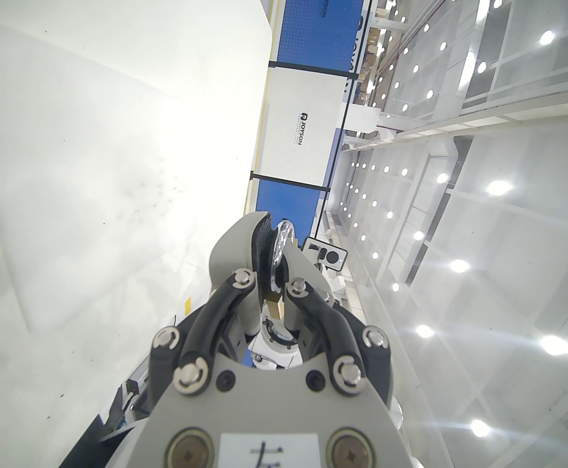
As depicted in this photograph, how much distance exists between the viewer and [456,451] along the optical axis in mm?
4904

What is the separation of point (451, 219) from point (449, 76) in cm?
513.0

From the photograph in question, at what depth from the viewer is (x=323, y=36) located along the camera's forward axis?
234.2 cm

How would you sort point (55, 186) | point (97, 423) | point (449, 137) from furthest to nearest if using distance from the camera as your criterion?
point (449, 137) → point (97, 423) → point (55, 186)

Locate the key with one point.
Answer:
(282, 239)

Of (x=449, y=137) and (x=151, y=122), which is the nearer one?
(x=151, y=122)

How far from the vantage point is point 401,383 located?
7.006 metres

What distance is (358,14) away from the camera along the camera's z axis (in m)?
2.211

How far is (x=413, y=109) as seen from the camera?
344.43 inches

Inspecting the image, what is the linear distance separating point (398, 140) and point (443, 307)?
24.445 ft

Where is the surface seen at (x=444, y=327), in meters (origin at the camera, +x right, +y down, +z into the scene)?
(5.194, 2.894, 6.284)

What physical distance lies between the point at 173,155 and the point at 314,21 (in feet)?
10.400

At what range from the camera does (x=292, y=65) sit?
2510 mm

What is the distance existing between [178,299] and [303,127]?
2.854 metres

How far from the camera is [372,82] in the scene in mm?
10356

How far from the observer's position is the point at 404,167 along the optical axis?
9.324m

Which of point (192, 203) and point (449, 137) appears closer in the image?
point (192, 203)

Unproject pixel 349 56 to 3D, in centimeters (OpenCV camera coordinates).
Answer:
(85.7, -208.1, 237.4)
